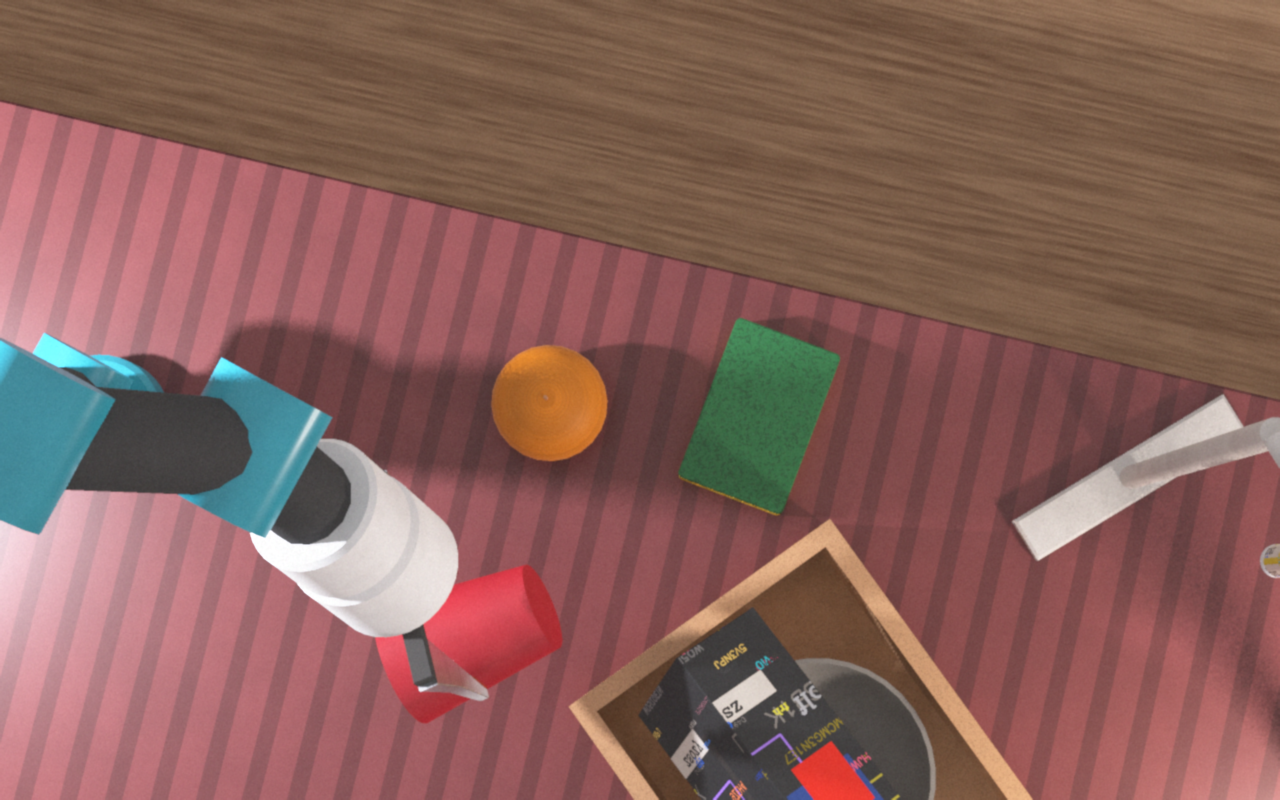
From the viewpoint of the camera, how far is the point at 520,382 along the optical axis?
152.1cm

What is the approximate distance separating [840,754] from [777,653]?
7.0cm

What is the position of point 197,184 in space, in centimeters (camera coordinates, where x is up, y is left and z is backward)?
(14.4, 29.5, -160.3)

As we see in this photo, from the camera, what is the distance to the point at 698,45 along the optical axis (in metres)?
2.334

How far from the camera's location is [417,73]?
92.03 inches

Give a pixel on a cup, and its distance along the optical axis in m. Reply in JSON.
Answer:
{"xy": [479, 636], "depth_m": 1.363}

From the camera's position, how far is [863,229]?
2.314 metres

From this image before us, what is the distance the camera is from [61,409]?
1.019 metres

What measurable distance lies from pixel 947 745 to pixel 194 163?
62.8cm

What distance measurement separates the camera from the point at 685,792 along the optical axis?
1557 mm

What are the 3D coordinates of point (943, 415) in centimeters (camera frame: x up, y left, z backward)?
(-1.0, -19.9, -157.8)

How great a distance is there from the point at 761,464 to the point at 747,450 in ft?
0.042

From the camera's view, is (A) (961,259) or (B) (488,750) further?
(A) (961,259)

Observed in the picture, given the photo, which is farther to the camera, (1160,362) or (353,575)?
(1160,362)

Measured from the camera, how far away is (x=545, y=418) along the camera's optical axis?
1.516 m

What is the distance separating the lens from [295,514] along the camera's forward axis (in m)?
1.181

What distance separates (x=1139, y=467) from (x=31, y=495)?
0.737 m

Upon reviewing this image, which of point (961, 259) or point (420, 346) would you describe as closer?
point (420, 346)
